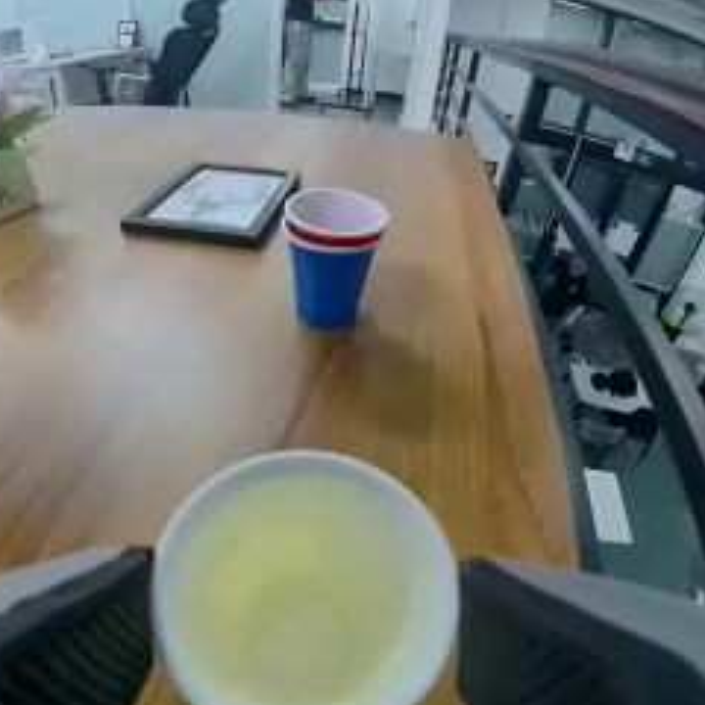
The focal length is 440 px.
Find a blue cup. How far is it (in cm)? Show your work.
Location: (330, 283)
Edges: (337, 189), (337, 330)
Size in pixels = 330 − 189 = 141 px
Real size ≈ 11.0 cm
Distance = focal length × real size / size in pixels = 440 × 11.0 / 141 = 34.3 cm
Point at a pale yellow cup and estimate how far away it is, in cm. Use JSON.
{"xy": [306, 609], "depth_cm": 9.9}
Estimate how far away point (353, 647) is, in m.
0.092
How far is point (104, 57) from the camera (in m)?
2.439
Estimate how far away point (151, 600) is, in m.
0.088
